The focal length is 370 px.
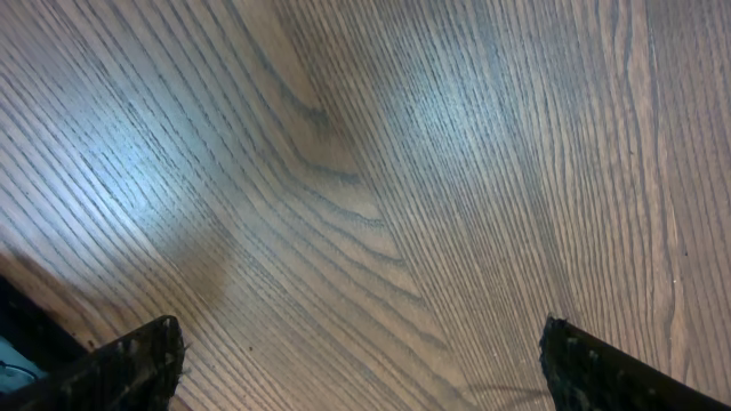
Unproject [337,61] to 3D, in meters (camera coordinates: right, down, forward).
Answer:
(-0.014, -0.069, 0.177)

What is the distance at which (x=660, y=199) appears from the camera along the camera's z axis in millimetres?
223

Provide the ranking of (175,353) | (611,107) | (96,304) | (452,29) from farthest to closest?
(96,304)
(611,107)
(452,29)
(175,353)

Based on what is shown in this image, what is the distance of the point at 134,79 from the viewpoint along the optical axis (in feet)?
0.57

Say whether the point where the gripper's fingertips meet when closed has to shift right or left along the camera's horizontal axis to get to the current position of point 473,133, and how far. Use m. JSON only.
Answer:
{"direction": "right", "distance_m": 0.057}

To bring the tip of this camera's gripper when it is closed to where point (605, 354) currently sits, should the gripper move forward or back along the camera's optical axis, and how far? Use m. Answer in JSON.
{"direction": "back", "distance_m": 0.022}

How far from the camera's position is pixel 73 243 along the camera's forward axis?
20.3 cm

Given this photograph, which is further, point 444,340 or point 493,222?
point 444,340

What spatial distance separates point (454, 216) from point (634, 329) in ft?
0.57

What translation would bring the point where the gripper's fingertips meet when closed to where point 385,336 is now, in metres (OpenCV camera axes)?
(0.014, 0.053, 0.154)

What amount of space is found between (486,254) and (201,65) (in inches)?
7.35

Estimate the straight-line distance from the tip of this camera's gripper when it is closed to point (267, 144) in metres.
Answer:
0.13

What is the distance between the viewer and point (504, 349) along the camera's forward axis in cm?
26.3

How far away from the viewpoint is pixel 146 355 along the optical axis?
8.0cm

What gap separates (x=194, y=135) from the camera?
0.18 m

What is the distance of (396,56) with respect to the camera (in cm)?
17.8

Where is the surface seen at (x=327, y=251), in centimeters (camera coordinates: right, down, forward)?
(-2.3, 2.7, 21.9)

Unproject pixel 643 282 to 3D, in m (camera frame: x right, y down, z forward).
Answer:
(0.188, 0.052, 0.249)

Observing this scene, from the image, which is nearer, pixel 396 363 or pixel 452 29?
pixel 452 29

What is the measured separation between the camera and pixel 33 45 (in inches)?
6.45

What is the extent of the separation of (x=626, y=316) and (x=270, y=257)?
0.25 m

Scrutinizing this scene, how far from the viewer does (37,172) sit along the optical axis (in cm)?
18.6

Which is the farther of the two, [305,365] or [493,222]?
[305,365]

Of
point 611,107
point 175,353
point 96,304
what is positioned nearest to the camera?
point 175,353

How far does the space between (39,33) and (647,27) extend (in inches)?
11.18

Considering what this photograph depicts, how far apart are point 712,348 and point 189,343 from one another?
1.251 ft

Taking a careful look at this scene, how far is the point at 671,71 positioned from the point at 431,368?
0.753 feet
